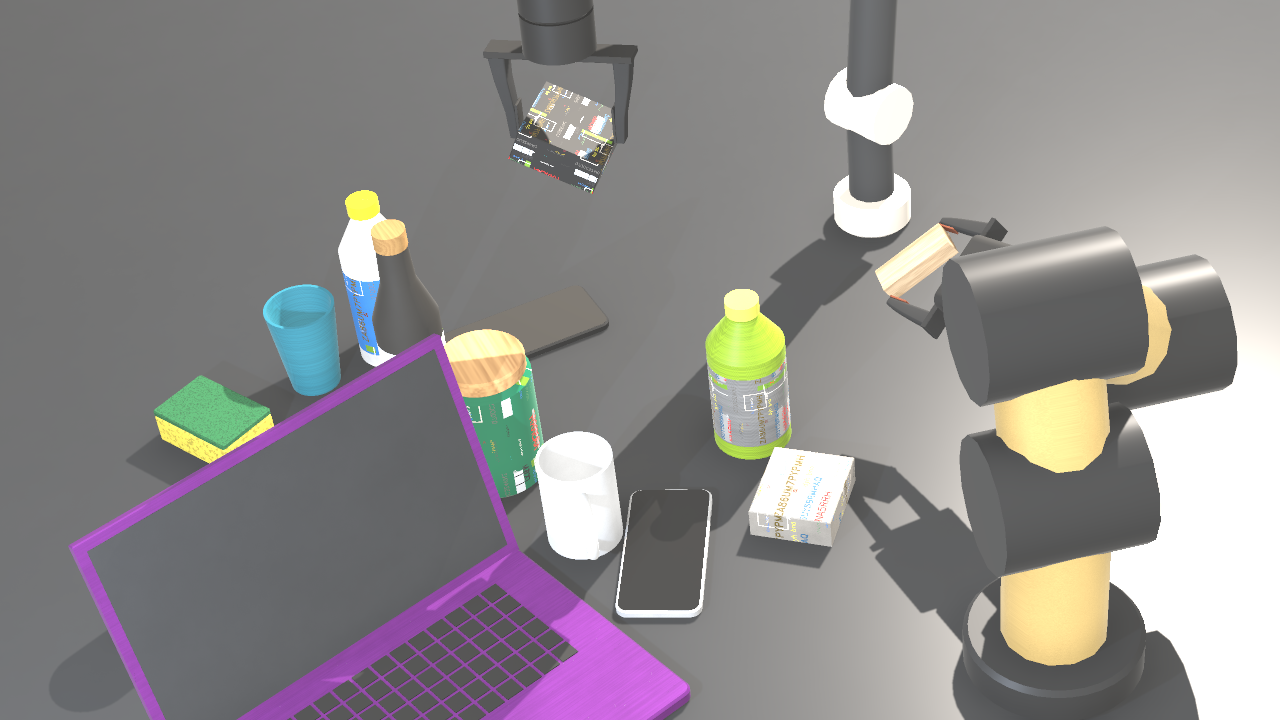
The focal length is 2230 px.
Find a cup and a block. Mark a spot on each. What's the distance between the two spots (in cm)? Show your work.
Cup: at (306, 337), depth ~ 206.4 cm
Block: at (916, 261), depth ~ 193.9 cm
Difference in the image plane ~ 55.3 cm
Depth difference = 206.4 - 193.9 = 12.5 cm
Straight-line distance = sqrt(difference in the image plane**2 + depth difference**2) = sqrt(55.3**2 + 12.5**2) = 56.7 cm
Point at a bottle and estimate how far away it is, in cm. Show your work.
Pixel: (748, 380)
Opposite edges: (709, 377), (786, 370)
Apparent span = sqrt((786 - 709)**2 + (377 - 370)**2) = 77 px
Real span ~ 6.7 cm
Depth = focal length * real span / apparent span = 2230 * 6.7 / 77 = 194.0 cm
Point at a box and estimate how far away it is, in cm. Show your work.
Pixel: (802, 496)
Opposite edges: (757, 489), (846, 502)
Apparent span = sqrt((846 - 757)**2 + (502 - 489)**2) = 90 px
Real span ~ 7.8 cm
Depth = focal length * real span / apparent span = 2230 * 7.8 / 90 = 193.3 cm
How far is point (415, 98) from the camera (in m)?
2.511
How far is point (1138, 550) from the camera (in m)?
1.855
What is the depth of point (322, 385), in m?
2.112
